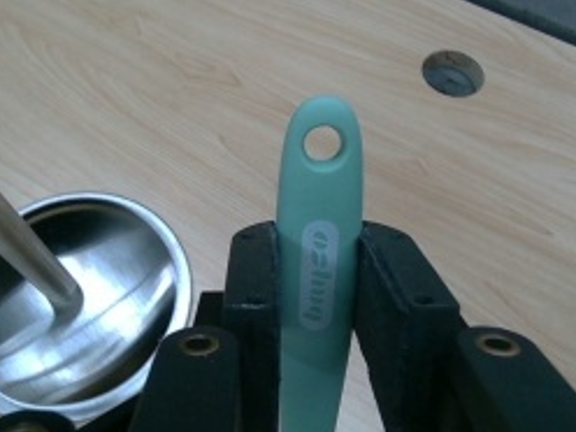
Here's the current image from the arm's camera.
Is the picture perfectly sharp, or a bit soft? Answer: The picture is a bit soft and lacks fine detail.
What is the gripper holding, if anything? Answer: It is holding a green handle with a hole near its end.
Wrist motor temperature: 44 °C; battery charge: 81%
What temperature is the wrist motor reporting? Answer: The wrist motor is reporting 44 °C.
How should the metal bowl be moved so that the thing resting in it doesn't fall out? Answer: Slowly, keeping it level
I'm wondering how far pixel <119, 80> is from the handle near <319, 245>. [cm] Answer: 33.8
